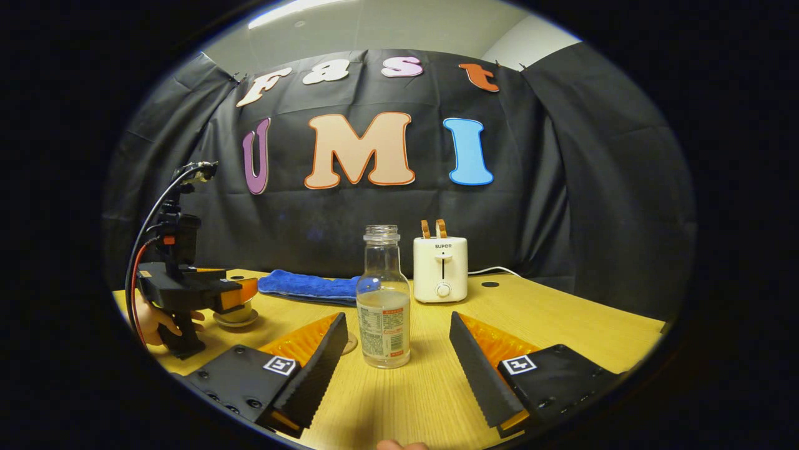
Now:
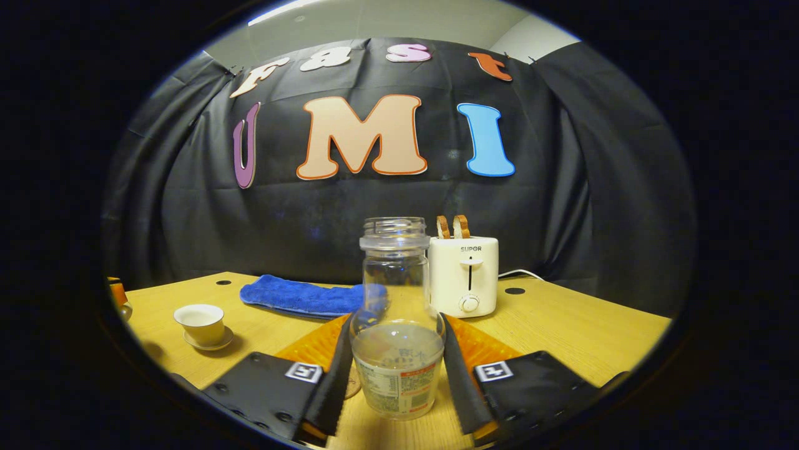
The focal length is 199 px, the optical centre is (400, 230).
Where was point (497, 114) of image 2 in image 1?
[480, 127]
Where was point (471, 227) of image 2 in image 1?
[449, 229]
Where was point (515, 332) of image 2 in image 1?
[483, 317]
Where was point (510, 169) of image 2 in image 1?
[489, 177]
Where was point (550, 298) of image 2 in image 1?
[523, 292]
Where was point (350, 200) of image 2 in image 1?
[350, 207]
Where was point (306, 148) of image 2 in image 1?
[312, 161]
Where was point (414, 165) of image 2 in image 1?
[403, 176]
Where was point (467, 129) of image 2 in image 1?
[452, 143]
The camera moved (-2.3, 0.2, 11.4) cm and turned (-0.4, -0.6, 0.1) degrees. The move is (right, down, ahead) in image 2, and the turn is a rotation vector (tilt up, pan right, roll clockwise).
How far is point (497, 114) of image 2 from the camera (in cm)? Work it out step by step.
In image 1: (480, 127)
Lens distortion: too large to triangulate
Estimated depth: about 56.9 cm
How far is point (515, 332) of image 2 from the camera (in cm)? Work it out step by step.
In image 1: (483, 317)
Lens distortion: too large to triangulate
Estimated depth: about 27.6 cm
